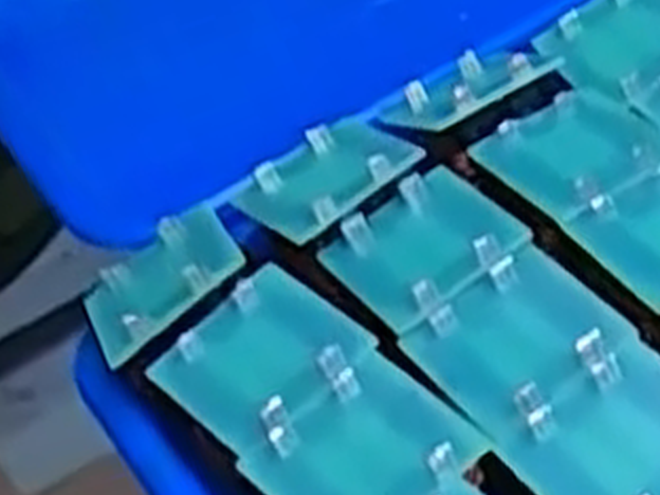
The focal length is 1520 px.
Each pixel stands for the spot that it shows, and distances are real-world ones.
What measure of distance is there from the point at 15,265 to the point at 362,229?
1.196 m

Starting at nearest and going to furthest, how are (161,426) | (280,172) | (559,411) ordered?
(559,411) < (161,426) < (280,172)

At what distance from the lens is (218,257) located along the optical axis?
1.370 ft

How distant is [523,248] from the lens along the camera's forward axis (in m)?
0.398

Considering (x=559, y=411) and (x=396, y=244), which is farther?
(x=396, y=244)

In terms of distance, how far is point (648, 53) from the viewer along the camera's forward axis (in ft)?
1.504

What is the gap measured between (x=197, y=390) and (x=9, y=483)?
4.001 ft

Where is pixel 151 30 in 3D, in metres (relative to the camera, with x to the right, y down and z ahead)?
(-0.086, -0.105, 0.761)

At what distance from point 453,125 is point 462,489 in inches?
5.24

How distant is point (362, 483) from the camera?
36.2cm

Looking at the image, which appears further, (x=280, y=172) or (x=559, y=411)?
(x=280, y=172)

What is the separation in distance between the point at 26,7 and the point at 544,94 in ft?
1.090

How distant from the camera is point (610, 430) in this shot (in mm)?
353

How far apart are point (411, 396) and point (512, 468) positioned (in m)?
0.035

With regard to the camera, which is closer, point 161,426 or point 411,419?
point 411,419

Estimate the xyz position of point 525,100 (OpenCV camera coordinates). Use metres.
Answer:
(0.058, -0.044, 0.450)

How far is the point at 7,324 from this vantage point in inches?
63.54

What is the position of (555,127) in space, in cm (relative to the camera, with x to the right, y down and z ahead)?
(6.7, -3.6, 44.7)

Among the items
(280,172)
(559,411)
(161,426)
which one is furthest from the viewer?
(280,172)

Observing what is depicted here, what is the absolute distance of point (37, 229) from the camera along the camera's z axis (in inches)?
62.06

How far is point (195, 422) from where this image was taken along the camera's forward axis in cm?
39.9

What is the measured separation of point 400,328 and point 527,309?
3.4cm

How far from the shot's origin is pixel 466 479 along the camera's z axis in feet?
1.154
